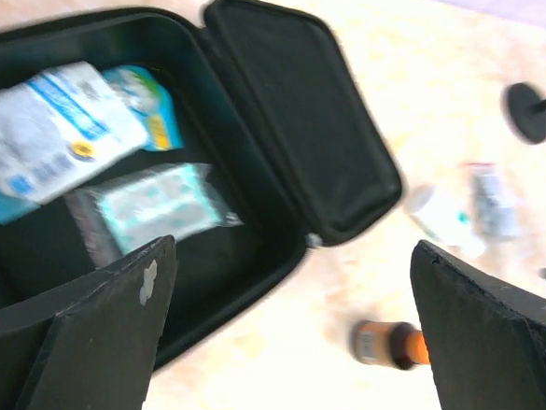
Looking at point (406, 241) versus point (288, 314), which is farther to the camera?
point (406, 241)

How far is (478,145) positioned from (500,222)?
12.6 cm

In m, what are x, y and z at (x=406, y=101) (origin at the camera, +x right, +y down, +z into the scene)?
(0.188, -0.146, 0.557)

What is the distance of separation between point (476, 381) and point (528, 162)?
26.47 inches

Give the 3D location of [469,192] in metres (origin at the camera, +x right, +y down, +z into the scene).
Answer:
(0.283, -0.017, 0.565)

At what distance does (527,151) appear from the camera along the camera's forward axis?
0.647 metres

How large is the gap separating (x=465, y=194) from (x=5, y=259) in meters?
0.541

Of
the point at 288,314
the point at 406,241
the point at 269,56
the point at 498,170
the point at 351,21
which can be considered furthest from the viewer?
the point at 498,170

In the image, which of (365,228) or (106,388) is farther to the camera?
(365,228)

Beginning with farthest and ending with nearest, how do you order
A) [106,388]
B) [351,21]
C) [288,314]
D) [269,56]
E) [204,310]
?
[351,21] → [288,314] → [269,56] → [204,310] → [106,388]

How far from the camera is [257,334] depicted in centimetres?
39.3

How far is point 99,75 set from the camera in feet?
1.225

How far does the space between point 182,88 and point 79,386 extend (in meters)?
0.358

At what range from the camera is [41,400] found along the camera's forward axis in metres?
0.073

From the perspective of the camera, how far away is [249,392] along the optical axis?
1.240 feet

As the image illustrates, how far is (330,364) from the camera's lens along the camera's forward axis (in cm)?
41.7

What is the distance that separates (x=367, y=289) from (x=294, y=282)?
0.093 meters

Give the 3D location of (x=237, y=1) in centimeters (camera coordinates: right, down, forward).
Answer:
(-3.3, -19.1, 37.5)

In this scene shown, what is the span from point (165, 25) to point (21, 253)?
8.73 inches

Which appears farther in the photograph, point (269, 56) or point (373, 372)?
point (373, 372)

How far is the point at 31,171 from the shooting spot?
306 mm

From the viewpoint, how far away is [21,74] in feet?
1.045

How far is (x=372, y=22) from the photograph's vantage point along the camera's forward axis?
56.8 cm
